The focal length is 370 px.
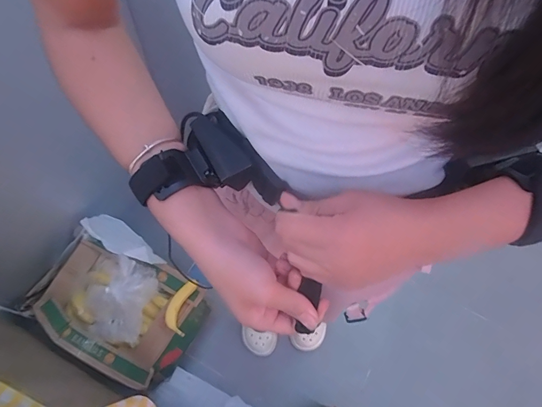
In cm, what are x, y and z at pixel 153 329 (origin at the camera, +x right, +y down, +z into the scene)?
(-35.2, 37.4, 109.7)

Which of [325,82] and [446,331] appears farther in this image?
[446,331]

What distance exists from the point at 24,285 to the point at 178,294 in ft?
1.551

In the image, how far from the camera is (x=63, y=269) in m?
1.152

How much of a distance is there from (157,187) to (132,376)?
0.920 m

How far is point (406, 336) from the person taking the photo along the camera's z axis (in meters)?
1.275

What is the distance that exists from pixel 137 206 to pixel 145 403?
842 mm

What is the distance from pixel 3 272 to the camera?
986 millimetres

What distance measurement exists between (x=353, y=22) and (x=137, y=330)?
1.116 m

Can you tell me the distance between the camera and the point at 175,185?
0.969ft

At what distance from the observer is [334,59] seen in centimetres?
18.5

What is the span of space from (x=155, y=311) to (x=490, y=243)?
1036 mm

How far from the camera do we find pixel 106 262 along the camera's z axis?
112.8cm

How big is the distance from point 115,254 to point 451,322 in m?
1.157

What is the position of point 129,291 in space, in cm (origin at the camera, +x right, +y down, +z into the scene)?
(-40.1, 25.0, 104.3)

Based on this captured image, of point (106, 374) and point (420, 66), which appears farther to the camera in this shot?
point (106, 374)

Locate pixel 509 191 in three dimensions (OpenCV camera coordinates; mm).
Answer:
(172, -8, 266)

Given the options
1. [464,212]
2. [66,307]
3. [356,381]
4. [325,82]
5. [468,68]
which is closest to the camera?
[468,68]

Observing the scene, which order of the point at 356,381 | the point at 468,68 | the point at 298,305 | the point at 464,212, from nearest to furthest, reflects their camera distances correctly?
the point at 468,68
the point at 464,212
the point at 298,305
the point at 356,381

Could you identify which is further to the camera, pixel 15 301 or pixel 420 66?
pixel 15 301

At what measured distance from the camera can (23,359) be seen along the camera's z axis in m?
0.830

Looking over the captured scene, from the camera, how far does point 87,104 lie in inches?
11.72

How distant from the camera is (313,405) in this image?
1177mm
